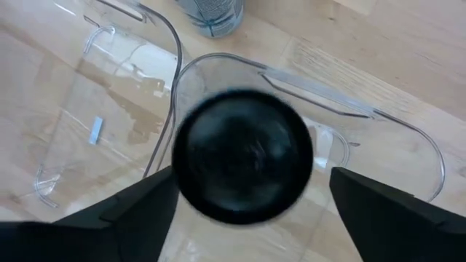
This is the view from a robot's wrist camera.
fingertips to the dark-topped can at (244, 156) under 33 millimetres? Yep.
